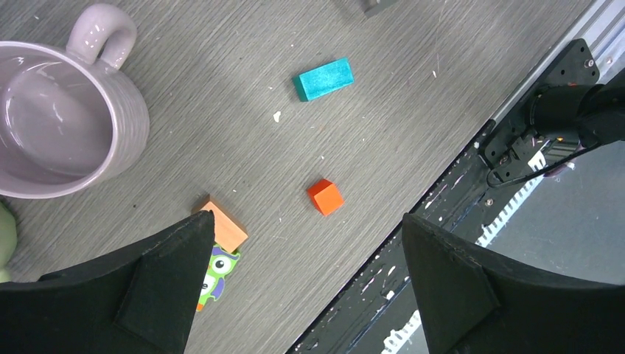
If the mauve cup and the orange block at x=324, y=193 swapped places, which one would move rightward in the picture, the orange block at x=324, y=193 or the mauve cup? the mauve cup
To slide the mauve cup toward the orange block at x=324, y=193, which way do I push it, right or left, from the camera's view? right
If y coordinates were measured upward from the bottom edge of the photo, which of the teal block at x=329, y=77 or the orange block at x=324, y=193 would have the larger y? the teal block
